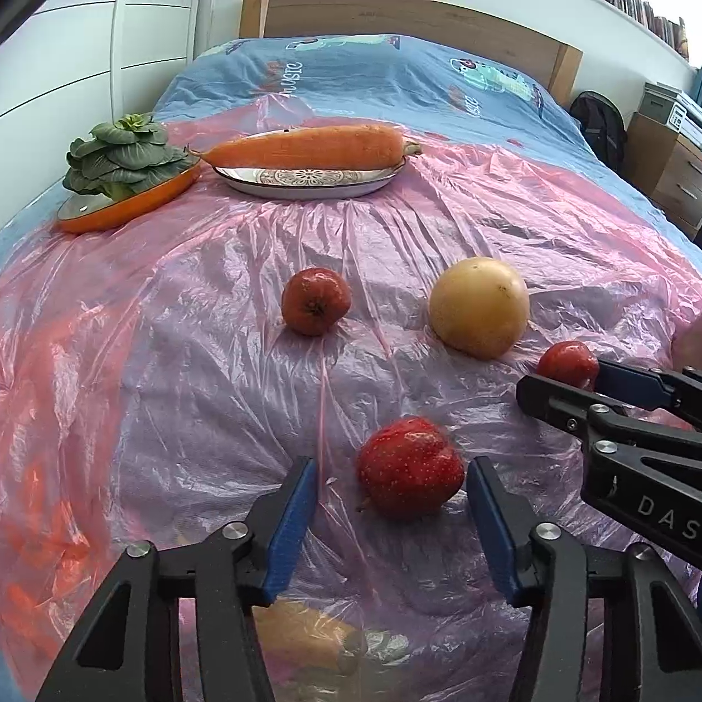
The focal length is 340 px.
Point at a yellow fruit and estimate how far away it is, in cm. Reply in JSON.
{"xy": [478, 305], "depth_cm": 14.9}
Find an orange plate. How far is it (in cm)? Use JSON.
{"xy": [116, 214], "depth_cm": 19.6}
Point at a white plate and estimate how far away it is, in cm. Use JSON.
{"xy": [299, 184], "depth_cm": 24.2}
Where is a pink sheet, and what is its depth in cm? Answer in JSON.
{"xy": [135, 388], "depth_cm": 11.6}
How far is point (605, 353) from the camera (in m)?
0.180
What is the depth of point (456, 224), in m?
0.227
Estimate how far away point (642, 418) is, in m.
0.157
